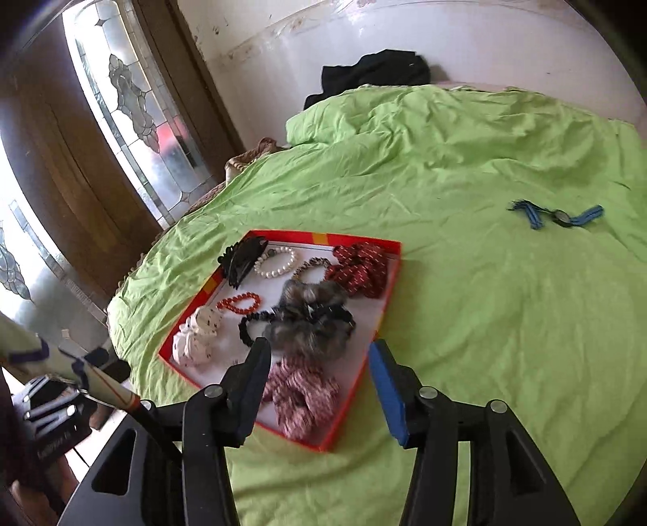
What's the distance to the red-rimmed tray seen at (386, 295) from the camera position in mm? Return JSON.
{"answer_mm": 258}
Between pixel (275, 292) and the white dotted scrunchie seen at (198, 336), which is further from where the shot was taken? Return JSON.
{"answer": "pixel (275, 292)"}
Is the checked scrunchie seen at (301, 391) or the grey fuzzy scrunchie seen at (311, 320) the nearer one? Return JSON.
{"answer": "checked scrunchie"}
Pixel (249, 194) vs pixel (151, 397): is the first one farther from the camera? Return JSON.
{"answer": true}
